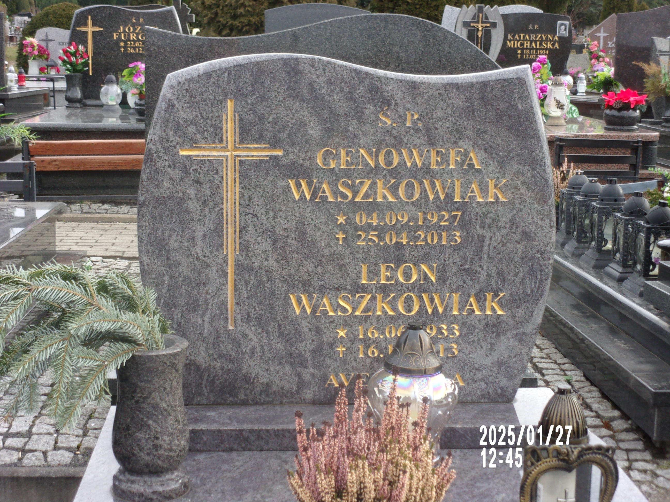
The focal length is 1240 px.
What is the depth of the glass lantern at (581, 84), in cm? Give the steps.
Edge pixels: (581, 72), (581, 95)
True span ~ 22.5 cm
Apparent span = 95 - 72 = 23 px
Distance = focal length * true span / apparent span = 1240 * 22.5 / 23 = 1213.0 cm
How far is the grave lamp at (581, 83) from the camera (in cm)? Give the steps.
Edge pixels: (581, 72), (581, 95)
True span ~ 22.6 cm
Apparent span = 95 - 72 = 23 px
Distance = focal length * true span / apparent span = 1240 * 22.6 / 23 = 1218.4 cm
